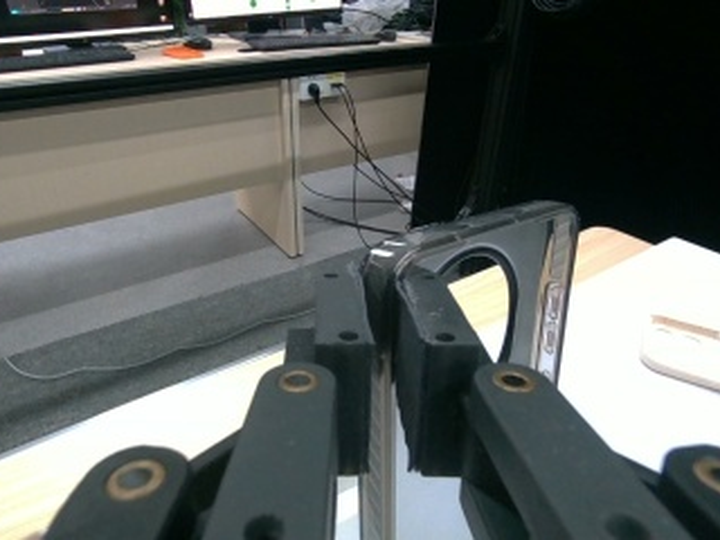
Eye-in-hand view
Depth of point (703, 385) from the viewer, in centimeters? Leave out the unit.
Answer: 42.1
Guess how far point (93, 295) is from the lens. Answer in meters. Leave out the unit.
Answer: 1.677
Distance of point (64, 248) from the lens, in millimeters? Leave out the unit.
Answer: 1947
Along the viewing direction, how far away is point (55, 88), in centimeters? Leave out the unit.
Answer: 82.9
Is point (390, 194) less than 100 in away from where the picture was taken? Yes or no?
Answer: yes
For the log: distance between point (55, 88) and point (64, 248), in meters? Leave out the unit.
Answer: 1.331
